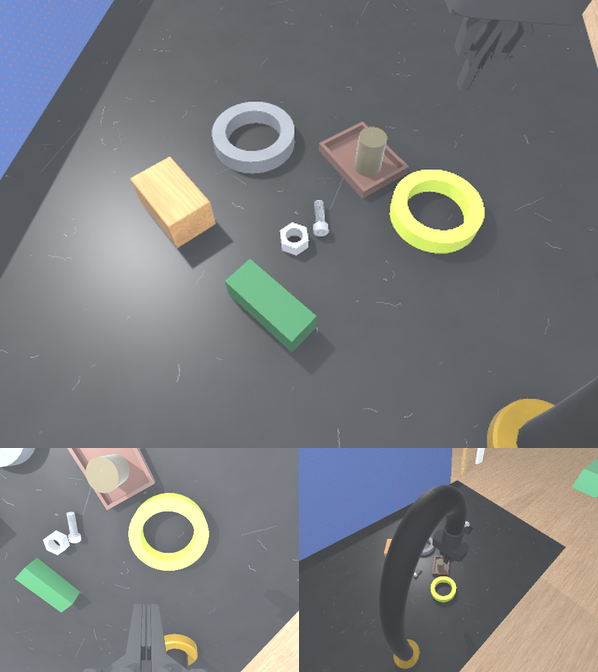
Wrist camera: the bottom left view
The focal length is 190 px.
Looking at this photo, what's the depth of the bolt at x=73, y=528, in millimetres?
291 mm
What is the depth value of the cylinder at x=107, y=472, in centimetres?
20.0 cm
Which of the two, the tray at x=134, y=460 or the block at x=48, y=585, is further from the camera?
the block
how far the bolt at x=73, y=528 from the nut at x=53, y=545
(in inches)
2.2 in
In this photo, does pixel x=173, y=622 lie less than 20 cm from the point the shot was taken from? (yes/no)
no
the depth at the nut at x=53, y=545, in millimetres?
319 mm
